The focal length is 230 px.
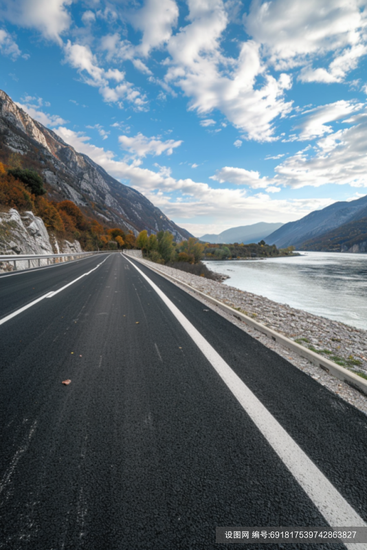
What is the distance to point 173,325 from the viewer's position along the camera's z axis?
473cm

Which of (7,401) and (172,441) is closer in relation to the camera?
(172,441)

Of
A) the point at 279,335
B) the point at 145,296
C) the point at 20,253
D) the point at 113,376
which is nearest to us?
the point at 113,376

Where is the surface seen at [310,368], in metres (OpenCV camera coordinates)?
(1.79, 1.32, 3.21)

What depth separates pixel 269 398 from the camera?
2.46 m

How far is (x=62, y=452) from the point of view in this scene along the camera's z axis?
1.68 meters

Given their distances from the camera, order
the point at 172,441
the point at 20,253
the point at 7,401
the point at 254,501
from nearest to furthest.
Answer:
the point at 254,501, the point at 172,441, the point at 7,401, the point at 20,253

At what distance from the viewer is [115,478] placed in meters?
1.50

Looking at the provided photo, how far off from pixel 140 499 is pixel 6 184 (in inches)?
1274

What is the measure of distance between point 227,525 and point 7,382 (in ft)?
8.55

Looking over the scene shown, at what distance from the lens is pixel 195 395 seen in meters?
2.46

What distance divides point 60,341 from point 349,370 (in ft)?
14.2

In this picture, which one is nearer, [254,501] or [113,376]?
[254,501]

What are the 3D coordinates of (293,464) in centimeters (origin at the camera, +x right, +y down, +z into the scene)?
(79, 136, 165)

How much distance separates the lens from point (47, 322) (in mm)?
4602

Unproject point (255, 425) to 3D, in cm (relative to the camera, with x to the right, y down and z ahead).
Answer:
(64, 134, 203)

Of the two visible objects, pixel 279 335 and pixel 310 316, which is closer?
pixel 279 335

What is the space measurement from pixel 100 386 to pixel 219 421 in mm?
1351

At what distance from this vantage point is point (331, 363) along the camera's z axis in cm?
319

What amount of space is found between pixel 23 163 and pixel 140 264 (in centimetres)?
6478

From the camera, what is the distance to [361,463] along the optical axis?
5.64 ft

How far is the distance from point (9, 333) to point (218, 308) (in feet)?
15.9

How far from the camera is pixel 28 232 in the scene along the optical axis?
24.0m
